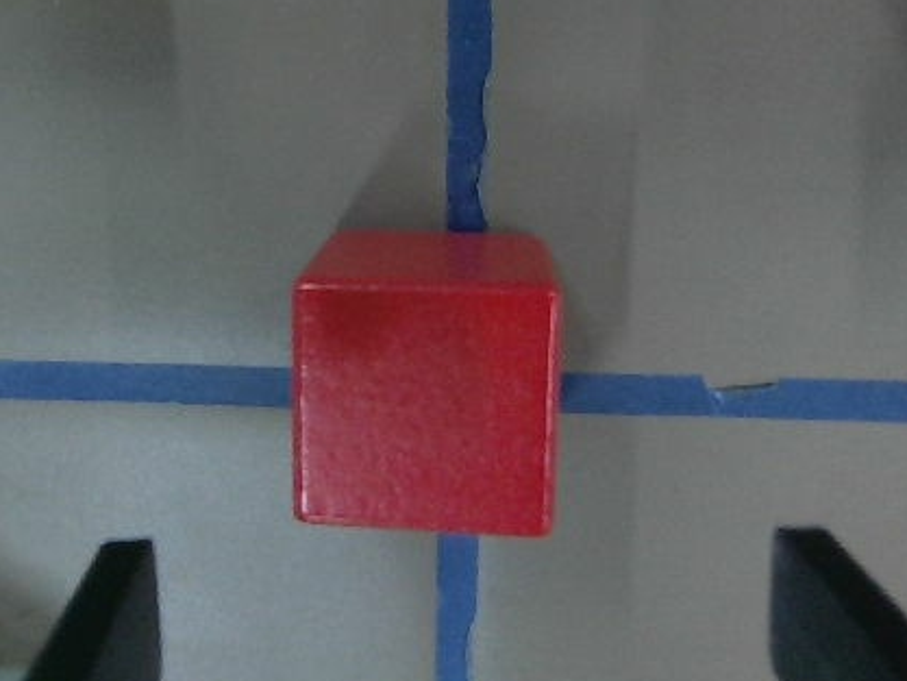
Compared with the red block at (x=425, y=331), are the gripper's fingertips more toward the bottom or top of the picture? bottom
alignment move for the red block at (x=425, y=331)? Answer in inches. 0.2 in left / 1.1 in up
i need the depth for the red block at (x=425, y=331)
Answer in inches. 7.3 in
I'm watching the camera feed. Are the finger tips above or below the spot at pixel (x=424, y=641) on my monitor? above
